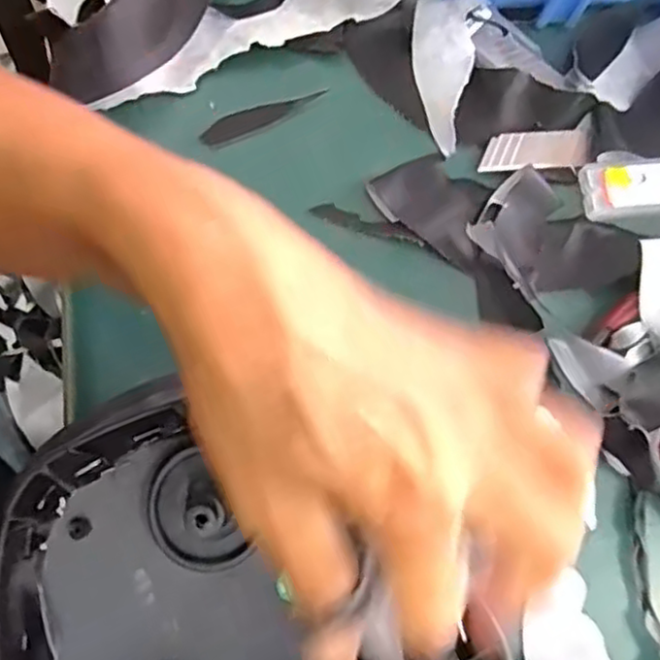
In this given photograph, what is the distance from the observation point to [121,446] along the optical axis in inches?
8.98

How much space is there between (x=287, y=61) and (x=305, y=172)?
58 millimetres

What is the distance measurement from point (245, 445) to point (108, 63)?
218mm

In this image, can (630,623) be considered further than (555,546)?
Yes

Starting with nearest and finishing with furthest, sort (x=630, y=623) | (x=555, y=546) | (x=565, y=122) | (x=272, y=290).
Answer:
(x=272, y=290) < (x=555, y=546) < (x=630, y=623) < (x=565, y=122)

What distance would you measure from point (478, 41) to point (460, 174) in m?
0.065

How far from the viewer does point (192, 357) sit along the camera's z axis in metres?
0.155

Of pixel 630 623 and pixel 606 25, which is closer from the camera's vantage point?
pixel 630 623

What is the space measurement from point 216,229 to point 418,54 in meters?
0.205

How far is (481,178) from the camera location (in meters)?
0.315

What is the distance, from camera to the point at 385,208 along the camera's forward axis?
1.007 feet

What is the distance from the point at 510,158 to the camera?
315 mm

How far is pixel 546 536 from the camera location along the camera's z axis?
18.8 centimetres

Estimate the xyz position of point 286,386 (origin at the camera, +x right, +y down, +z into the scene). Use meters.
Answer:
(-0.010, 0.012, 0.153)

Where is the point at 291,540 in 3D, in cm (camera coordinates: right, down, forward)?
(-1.0, 5.1, 17.5)

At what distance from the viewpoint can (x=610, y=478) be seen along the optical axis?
0.298 meters

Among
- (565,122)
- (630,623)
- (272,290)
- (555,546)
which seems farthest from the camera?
(565,122)

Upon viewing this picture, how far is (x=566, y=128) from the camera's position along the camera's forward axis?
319 mm

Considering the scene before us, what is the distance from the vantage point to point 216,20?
0.319 metres

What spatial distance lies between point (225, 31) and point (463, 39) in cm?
11.4

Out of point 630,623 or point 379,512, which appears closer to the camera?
point 379,512

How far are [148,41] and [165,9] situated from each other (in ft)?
0.059

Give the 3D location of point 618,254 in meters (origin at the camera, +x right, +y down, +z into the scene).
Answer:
(0.130, -0.036, 0.312)
